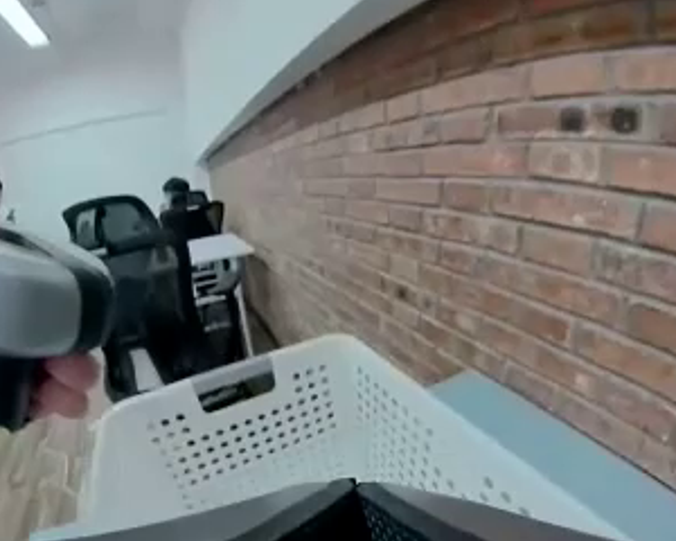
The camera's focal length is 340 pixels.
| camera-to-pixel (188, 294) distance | 107.1cm |
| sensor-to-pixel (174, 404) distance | 28.5cm |
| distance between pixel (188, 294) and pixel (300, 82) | 80.0cm |
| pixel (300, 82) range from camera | 110.7cm |
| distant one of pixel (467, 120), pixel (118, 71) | pixel (118, 71) |
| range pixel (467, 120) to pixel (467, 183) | 10.8cm |
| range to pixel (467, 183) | 57.0cm |
